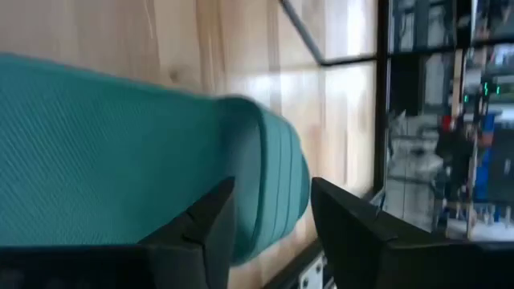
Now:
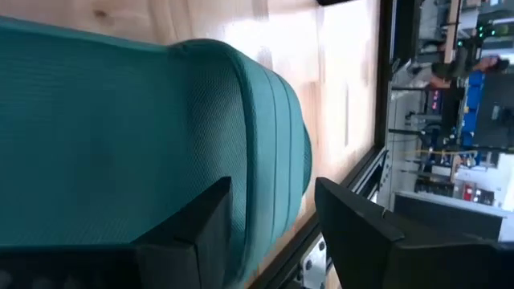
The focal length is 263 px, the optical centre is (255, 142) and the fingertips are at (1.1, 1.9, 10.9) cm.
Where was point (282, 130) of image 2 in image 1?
[284, 158]
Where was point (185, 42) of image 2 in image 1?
[223, 98]
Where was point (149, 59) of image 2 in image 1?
[199, 107]
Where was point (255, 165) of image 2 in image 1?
[265, 184]
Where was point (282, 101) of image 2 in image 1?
[286, 136]
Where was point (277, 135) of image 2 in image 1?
[282, 159]
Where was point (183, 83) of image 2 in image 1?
[219, 121]
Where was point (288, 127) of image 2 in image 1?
[289, 156]
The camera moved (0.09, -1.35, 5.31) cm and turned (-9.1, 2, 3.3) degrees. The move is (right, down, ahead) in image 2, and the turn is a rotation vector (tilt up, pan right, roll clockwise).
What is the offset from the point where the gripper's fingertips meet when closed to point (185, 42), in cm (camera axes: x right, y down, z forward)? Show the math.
Same point in image 1: (223, 98)
Lens distortion: small
Without the rotation = (223, 98) rotated by (9.1, -2, -3.3) degrees = (208, 55)
Parallax in x = 208 - 185 = 23 px
Pixels from centre = 208 - 255 = -47 px
Depth = (focal length * move right - pixels from centre * move ahead) / parallax = (263 * 0.09 - (-47) * 5.31) / 23 = (23.67 - (-249.57)) / 23 = 273.24 / 23 = 11.9 cm
Right of the camera = (x - centre x) * depth / focal length = (185 - 255) * 11.9 / 263 = -3.2 cm
Down from the camera = (y - centre y) * depth / focal length = (42 - 142) * 11.9 / 263 = -4.5 cm
From the fingertips = (right, down, depth) - fingertips = (-3.2, -4.5, 11.9) - (1.1, 1.9, 10.9) = (-4.3, -6.4, 1.0) cm
Between the fingers? no
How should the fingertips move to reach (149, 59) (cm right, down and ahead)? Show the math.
Same point in image 1: (199, 107)
Lens distortion: small
Without the rotation = (199, 107) rotated by (9.1, -2, -3.3) degrees = (184, 66)
Parallax in x = 184 - 149 = 35 px
Pixels from centre = 184 - 255 = -71 px
Depth = (focal length * move right - pixels from centre * move ahead) / parallax = (263 * 0.09 - (-71) * 5.31) / 35 = (23.67 - (-377.01)) / 35 = 400.68 / 35 = 11.4 cm
Right of the camera = (x - centre x) * depth / focal length = (149 - 255) * 11.4 / 263 = -4.6 cm
Down from the camera = (y - centre y) * depth / focal length = (59 - 142) * 11.4 / 263 = -3.6 cm
From the fingertips = (right, down, depth) - fingertips = (-4.6, -3.6, 11.4) - (1.1, 1.9, 10.9) = (-5.7, -5.5, 0.5) cm
Between the fingers? no
